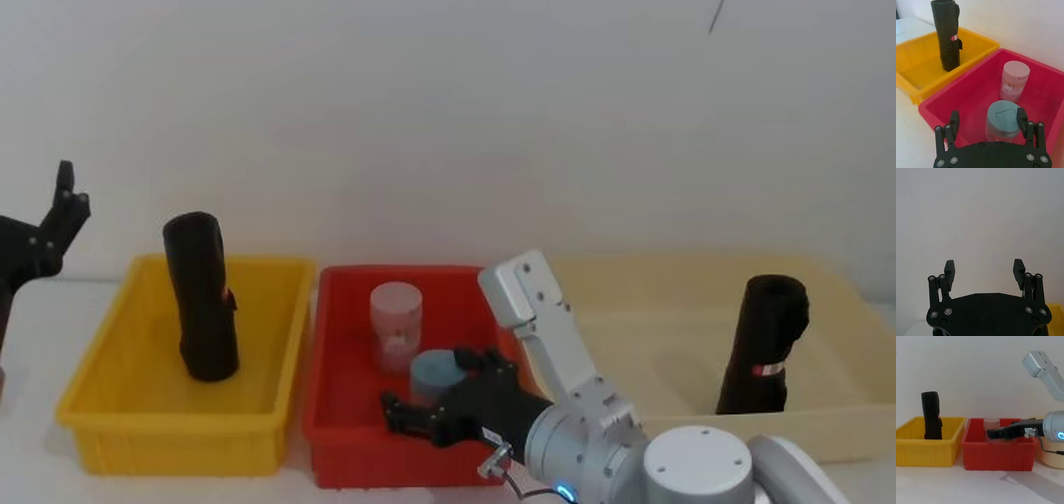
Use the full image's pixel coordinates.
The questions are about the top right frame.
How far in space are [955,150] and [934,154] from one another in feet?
0.453

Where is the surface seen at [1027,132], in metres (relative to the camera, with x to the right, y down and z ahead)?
(0.049, 0.050, 0.141)

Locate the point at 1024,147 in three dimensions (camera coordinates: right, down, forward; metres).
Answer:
(0.035, 0.051, 0.108)

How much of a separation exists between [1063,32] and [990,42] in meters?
0.169

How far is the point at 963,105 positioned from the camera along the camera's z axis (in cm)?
28.9

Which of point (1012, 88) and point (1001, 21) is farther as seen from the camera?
point (1001, 21)

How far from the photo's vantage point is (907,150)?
8.89 inches

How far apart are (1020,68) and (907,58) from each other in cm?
27.6

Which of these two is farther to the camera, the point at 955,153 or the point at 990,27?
the point at 990,27

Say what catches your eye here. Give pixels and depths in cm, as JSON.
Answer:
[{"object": "blue-lidded jar", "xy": [1002, 119], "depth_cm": 17.5}]

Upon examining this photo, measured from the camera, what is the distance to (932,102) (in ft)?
0.697

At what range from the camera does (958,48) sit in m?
0.338

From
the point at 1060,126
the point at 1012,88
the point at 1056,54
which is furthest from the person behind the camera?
the point at 1056,54

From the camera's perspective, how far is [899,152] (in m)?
0.224

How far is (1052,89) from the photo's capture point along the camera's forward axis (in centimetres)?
29.9

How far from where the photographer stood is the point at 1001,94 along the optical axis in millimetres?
297

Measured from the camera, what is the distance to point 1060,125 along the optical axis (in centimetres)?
18.9

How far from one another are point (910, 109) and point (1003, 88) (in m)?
0.193
